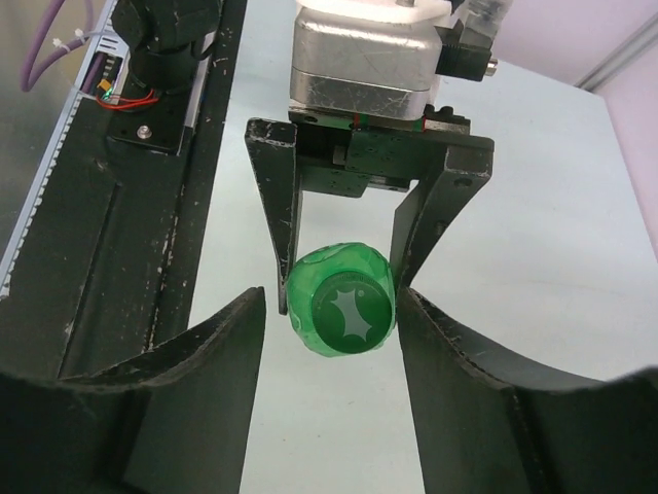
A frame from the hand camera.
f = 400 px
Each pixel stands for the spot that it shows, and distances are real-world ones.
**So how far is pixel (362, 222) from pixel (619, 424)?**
That's roughly 0.451 m.

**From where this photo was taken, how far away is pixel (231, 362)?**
It's about 0.101 m away.

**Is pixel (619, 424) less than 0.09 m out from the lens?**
yes

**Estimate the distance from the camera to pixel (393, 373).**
The depth is 0.425 m.

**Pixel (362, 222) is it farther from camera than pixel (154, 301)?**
yes

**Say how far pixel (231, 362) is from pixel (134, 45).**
They're about 0.386 m apart.

